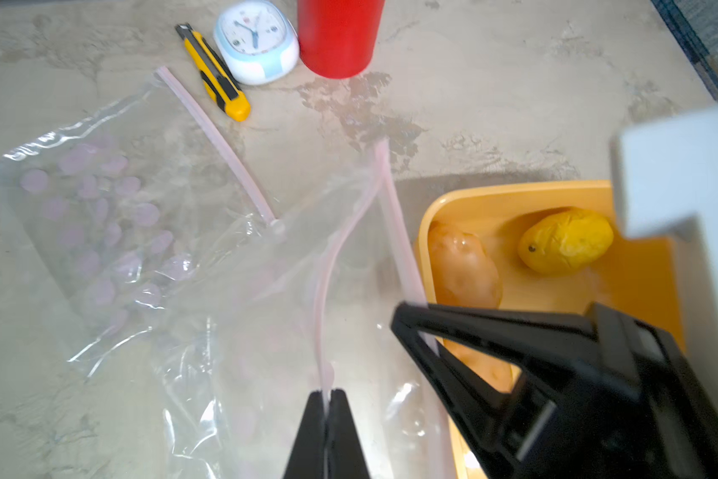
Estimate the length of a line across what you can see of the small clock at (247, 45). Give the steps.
Actual size ≈ 9.5 cm
Edges: (222, 56), (291, 26)
Size in pixels = √((291 − 222)² + (56 − 26)²) = 75 px
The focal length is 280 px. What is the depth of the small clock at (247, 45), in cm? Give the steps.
Distance from the camera = focal length × actual size ÷ size in pixels = 280 × 9.5 ÷ 75 = 35.5 cm
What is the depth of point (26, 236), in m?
0.300
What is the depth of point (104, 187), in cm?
32.1
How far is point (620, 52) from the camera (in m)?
0.435
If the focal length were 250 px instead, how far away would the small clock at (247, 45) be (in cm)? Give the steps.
Distance from the camera = focal length × actual size ÷ size in pixels = 250 × 9.5 ÷ 75 = 31.7 cm
